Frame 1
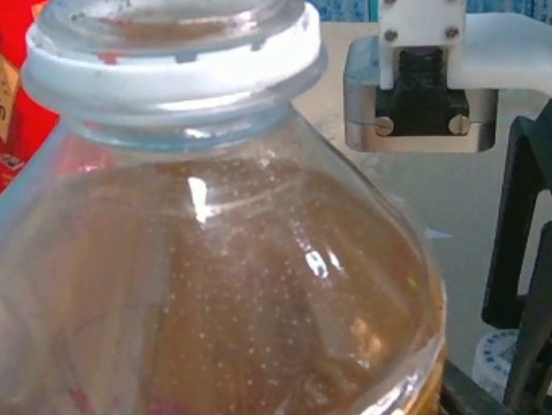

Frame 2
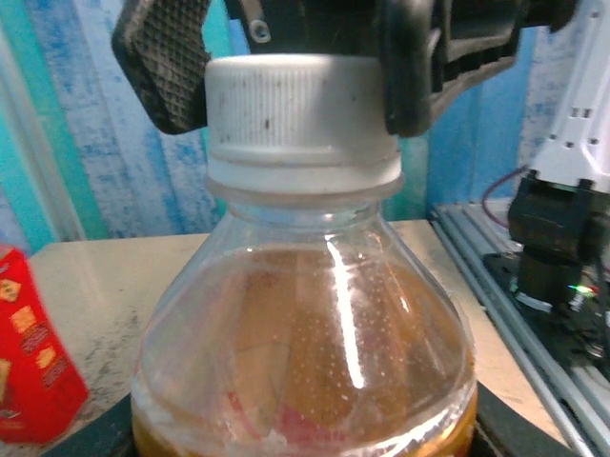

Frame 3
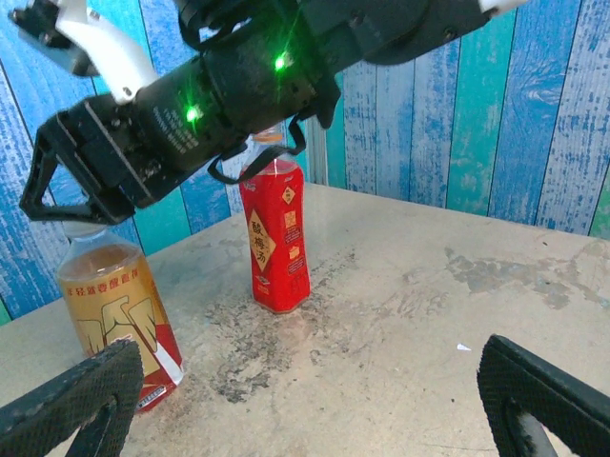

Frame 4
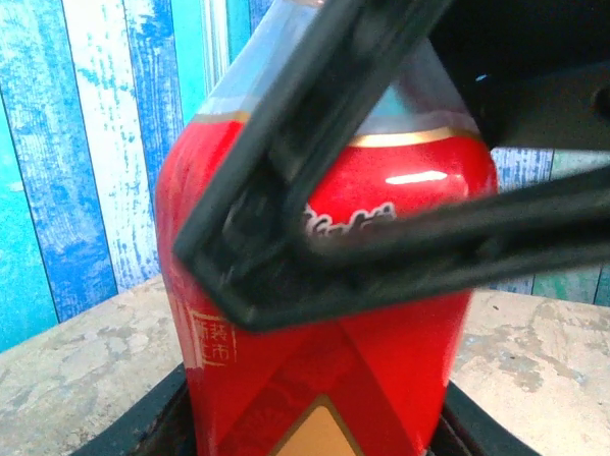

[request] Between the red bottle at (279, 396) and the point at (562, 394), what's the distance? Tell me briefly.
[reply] ~41.1 centimeters
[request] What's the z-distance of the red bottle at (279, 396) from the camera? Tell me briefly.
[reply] 6.0 centimeters or so.
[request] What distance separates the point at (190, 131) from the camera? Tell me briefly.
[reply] Somewhere near 6.0 centimeters.
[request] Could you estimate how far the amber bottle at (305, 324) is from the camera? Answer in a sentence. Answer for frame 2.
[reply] It's 6.1 centimeters away.
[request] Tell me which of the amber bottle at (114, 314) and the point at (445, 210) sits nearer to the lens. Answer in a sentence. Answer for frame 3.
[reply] The amber bottle at (114, 314) is nearer.
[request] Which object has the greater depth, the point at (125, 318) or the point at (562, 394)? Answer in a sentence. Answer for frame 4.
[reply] I'd go with the point at (125, 318).
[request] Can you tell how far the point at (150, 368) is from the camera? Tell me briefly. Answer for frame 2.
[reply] Looks like 6.5 centimeters.
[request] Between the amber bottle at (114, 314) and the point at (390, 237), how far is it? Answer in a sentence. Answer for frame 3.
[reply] That's roughly 43.3 centimeters.
